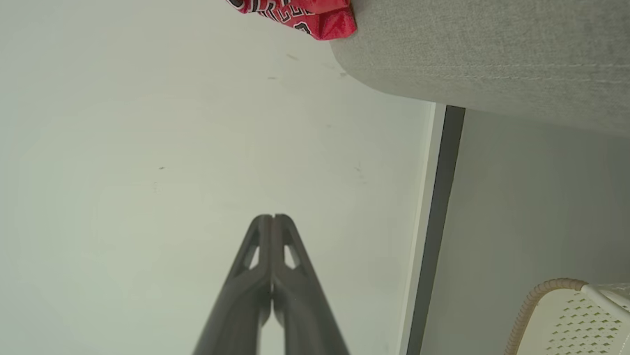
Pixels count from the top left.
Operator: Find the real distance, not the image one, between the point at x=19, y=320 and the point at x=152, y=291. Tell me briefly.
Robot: Straight line: 30.5 cm.
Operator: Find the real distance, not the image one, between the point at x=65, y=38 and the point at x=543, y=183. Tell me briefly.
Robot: Straight line: 79.2 cm.
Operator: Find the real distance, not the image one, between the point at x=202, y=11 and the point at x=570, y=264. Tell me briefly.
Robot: Straight line: 69.0 cm.
